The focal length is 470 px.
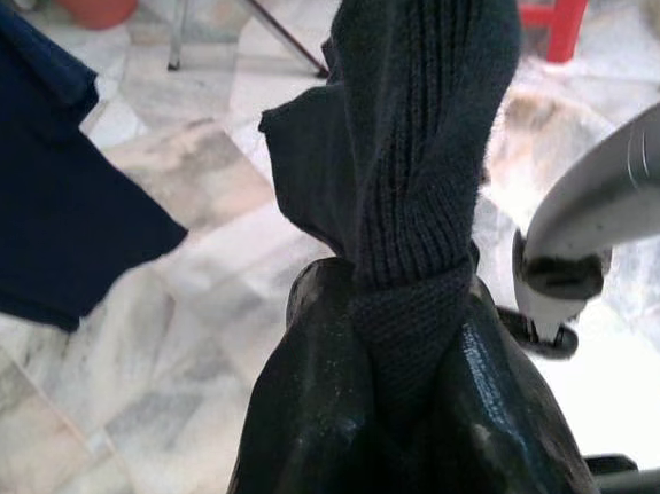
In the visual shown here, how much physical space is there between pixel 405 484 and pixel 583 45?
1229mm

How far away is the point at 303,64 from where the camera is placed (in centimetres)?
114.0

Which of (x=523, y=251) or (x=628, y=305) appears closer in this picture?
(x=523, y=251)

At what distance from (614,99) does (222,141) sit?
0.875 m

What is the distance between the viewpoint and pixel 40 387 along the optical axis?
3.077 ft

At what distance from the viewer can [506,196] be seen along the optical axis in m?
0.924

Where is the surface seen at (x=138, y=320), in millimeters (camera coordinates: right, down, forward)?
(-391, 150, 957)

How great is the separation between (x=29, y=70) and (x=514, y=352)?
0.507 metres

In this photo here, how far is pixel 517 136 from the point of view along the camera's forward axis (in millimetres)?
973

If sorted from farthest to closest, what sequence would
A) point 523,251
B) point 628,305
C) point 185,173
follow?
point 185,173 → point 628,305 → point 523,251

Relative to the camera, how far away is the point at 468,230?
61 mm

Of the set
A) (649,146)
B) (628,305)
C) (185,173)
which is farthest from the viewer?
(185,173)

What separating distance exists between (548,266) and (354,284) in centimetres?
47.9

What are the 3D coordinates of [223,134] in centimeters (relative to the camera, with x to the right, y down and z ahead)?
(-25.0, -26.3, 109.4)

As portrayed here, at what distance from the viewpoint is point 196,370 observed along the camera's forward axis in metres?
0.898

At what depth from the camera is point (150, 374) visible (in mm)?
911

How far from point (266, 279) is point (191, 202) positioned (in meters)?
0.262

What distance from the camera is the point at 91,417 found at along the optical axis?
0.899 meters

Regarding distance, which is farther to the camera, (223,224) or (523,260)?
(223,224)

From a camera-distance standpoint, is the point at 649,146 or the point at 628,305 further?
the point at 628,305

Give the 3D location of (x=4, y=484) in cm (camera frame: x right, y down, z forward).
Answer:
(-60.6, 44.2, 88.0)

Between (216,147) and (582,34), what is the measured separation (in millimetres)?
887

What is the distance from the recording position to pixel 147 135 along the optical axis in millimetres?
1127
